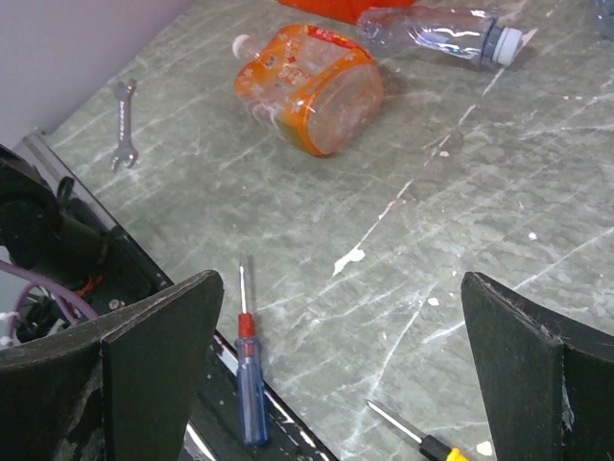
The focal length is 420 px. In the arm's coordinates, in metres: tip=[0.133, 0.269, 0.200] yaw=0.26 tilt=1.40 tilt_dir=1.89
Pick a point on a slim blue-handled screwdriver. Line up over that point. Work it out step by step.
Slim blue-handled screwdriver: at (252, 394)
Where the gripper would land: (430, 375)
Error right in the image: about -0.135 m
Error up in the image: about -0.011 m
Image right, in the arm's axes = (cos(yaw), sin(yaw)) = (cos(0.26), sin(0.26)) = (0.966, 0.257)
Image up, in the arm's axes = (-sin(yaw), cos(yaw)) = (-0.257, 0.966)
Move = error right * image right + error up * image up = -0.135 * (0.966, 0.257) + (-0.011) * (-0.257, 0.966) = (-0.128, -0.045) m
Goal = tip + move = (0.133, 0.269) + (-0.128, -0.045) = (0.005, 0.224) m
Length of the move = sqrt((-0.128)^2 + (-0.045)^2) = 0.136 m
Lined up before moving (within 0.02 m)? 0.136 >= 0.02, so no
